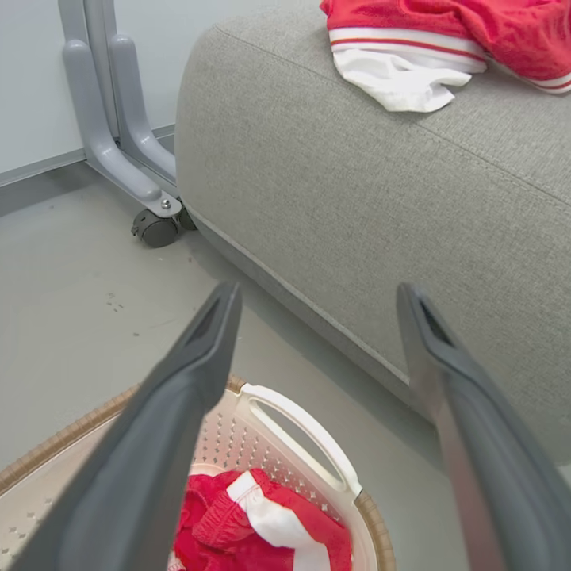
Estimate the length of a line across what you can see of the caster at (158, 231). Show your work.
Actual size ≈ 6.4 cm
Edges: (133, 222), (176, 238)
Size in pixels = √((176 − 133)² + (238 − 222)²) = 46 px
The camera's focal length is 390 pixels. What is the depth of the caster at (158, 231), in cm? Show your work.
Depth = focal length × actual size ÷ size in pixels = 390 × 6.4 ÷ 46 = 54.3 cm
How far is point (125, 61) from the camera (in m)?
0.569
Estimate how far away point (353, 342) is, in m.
0.400
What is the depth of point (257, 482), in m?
0.300
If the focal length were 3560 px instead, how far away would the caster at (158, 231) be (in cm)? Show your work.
Depth = focal length × actual size ÷ size in pixels = 3560 × 6.4 ÷ 46 = 495.3 cm
